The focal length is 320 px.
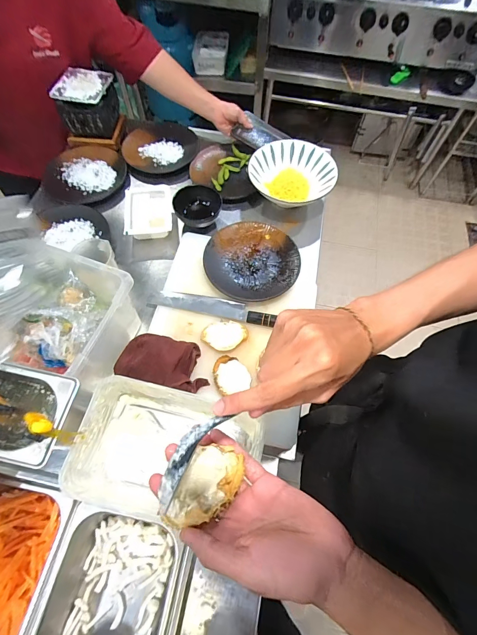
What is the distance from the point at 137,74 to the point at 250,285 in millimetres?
652

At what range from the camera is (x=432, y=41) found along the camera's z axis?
4.248 ft

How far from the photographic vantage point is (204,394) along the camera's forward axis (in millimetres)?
546

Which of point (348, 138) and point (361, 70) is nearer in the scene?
point (361, 70)

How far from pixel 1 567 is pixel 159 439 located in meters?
0.309

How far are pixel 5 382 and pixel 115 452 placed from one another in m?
0.186

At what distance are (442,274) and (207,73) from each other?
1.636m

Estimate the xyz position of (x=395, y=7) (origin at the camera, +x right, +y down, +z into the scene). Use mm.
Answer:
(597, -1180, 1211)

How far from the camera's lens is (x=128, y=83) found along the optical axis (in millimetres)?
824

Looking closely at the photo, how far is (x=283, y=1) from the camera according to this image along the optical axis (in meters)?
1.223

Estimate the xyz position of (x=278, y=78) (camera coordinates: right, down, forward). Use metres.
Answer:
(0.186, -1.110, 1.477)

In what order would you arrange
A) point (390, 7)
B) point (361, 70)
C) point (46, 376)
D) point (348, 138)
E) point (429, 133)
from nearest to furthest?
point (46, 376) < point (390, 7) < point (361, 70) < point (429, 133) < point (348, 138)

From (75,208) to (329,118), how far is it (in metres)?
1.492

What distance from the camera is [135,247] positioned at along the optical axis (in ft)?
2.396

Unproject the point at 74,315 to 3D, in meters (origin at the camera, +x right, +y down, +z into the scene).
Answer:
(-0.266, -0.004, 0.518)

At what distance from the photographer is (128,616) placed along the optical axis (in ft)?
1.635

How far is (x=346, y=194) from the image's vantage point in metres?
1.777

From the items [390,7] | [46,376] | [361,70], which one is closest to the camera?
[46,376]

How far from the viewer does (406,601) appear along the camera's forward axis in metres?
0.243

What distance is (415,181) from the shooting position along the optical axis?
178.2 centimetres

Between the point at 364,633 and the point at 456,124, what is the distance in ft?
6.504

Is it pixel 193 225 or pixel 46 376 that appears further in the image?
pixel 193 225

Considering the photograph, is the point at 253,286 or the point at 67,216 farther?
the point at 67,216
